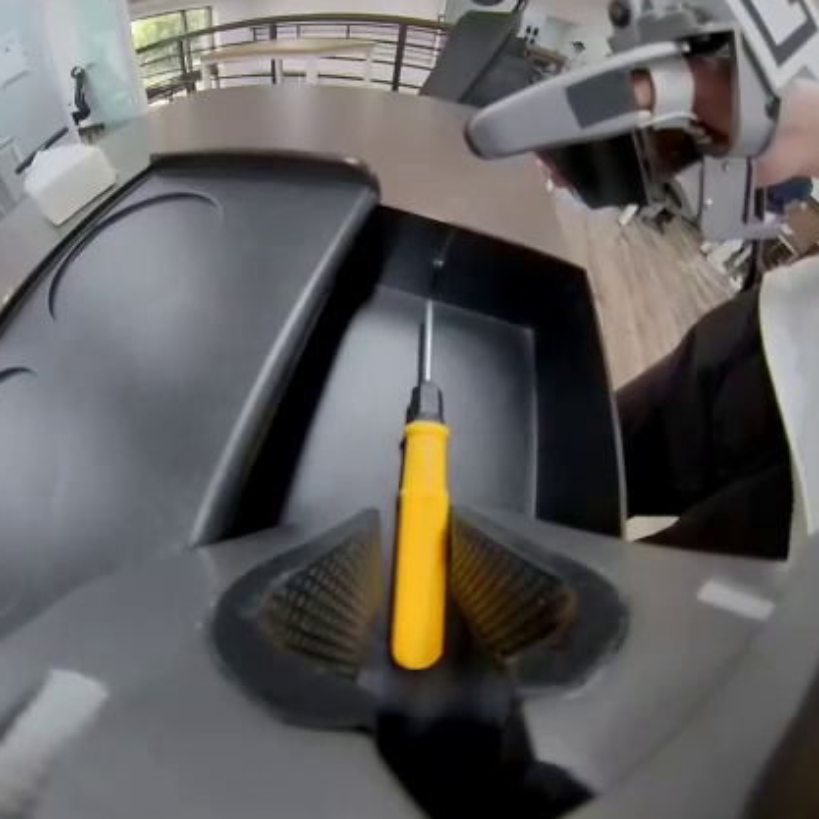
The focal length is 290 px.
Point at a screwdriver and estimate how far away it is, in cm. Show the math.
Pixel: (421, 515)
Endpoints: (398, 484), (447, 487)
Span in pixels = √((447 − 398)² + (487 − 484)²) = 49 px
Actual span ≈ 2.1 cm
Distance = focal length × actual span / span in pixels = 290 × 2.1 / 49 = 12.4 cm
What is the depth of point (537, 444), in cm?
14.2
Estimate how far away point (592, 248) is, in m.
1.57
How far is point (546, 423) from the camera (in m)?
0.14
